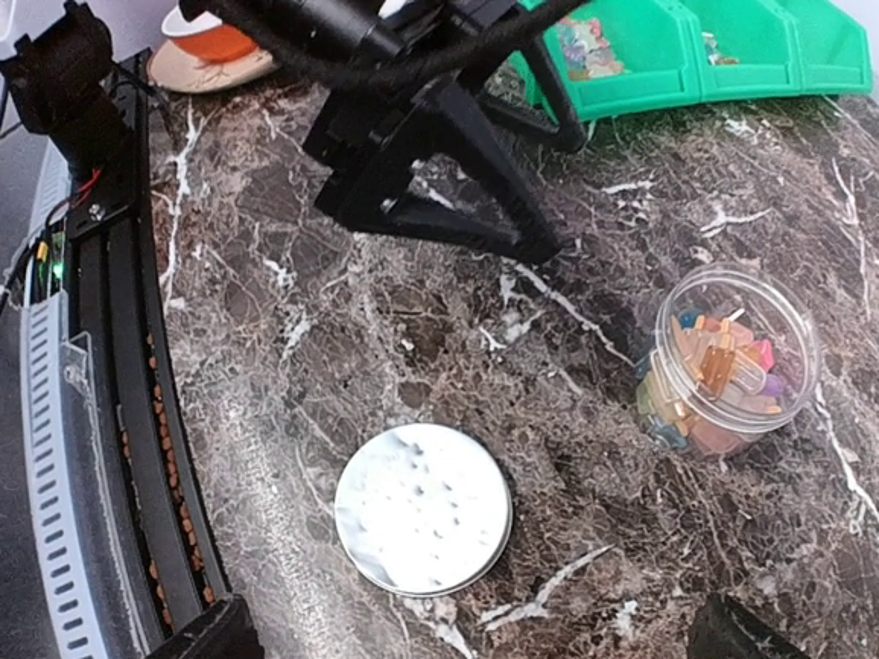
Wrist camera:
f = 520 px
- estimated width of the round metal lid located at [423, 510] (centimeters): 8.1
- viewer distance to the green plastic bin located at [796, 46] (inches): 13.1
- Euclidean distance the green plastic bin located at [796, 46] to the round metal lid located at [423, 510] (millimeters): 469
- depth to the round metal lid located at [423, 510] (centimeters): 23.6
